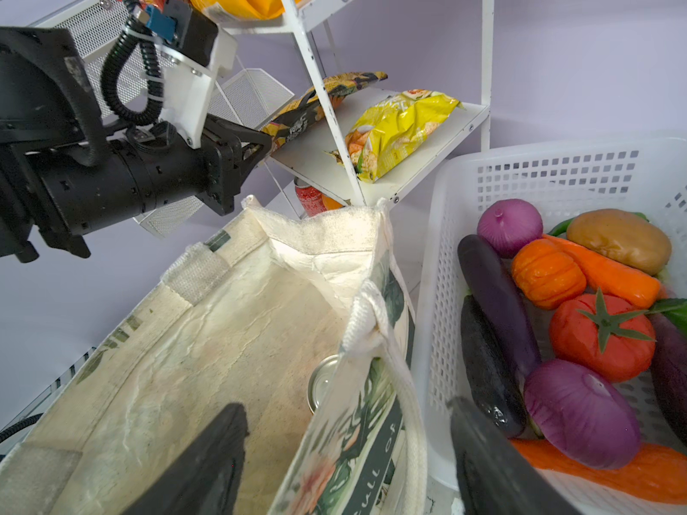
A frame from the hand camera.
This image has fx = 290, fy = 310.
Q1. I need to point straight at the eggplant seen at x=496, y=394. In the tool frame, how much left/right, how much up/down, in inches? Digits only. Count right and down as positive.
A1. (+5.7, +5.8)

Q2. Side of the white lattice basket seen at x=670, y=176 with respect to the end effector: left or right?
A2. right

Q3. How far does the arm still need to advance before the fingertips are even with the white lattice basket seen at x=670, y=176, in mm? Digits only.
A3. 243

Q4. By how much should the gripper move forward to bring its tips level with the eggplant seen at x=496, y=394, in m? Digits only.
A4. 0.121

